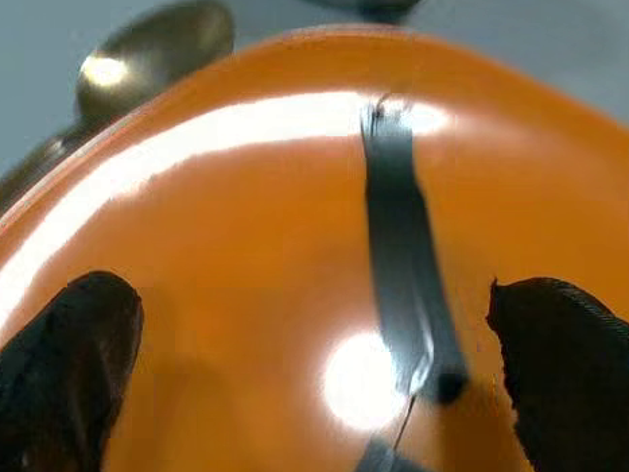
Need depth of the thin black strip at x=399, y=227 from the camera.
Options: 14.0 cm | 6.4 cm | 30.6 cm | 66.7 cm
14.0 cm
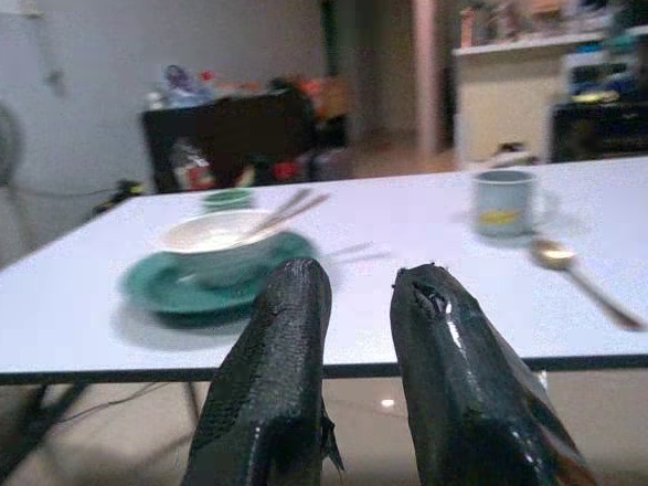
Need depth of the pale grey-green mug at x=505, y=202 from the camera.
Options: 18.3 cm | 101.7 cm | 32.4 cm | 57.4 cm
57.4 cm
